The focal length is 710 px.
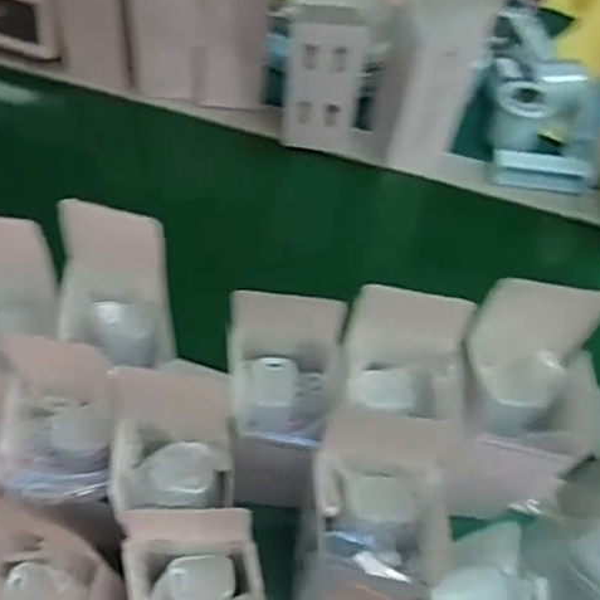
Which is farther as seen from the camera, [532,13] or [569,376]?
[532,13]

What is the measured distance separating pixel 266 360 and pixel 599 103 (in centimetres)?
54.0

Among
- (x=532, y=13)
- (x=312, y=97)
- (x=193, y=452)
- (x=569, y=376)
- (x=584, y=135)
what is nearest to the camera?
(x=193, y=452)

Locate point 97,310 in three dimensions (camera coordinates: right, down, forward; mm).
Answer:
(-145, 7, 498)

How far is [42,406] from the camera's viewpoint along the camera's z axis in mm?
449

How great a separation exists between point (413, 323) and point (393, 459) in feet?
0.291

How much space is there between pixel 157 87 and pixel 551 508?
617 mm

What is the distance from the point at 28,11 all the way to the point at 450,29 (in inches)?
18.53

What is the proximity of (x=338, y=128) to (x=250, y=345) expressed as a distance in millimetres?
377

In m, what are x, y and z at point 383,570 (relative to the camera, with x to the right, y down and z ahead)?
(0.054, 0.175, 0.451)

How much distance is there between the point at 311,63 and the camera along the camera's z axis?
726 mm

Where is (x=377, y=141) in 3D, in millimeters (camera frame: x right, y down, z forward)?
(84, -173, 819)

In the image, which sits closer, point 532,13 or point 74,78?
point 74,78

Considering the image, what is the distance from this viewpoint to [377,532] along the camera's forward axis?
0.462 metres

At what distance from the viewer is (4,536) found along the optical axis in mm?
393

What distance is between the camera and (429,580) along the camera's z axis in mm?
442

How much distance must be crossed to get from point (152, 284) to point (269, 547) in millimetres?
256

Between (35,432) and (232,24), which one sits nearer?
(35,432)

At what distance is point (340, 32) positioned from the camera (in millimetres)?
708

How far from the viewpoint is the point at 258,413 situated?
1.649 ft

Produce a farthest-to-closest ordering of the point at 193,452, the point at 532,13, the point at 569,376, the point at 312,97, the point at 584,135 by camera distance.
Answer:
1. the point at 532,13
2. the point at 584,135
3. the point at 312,97
4. the point at 569,376
5. the point at 193,452

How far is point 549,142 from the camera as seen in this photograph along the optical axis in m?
0.855

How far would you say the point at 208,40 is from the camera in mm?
790
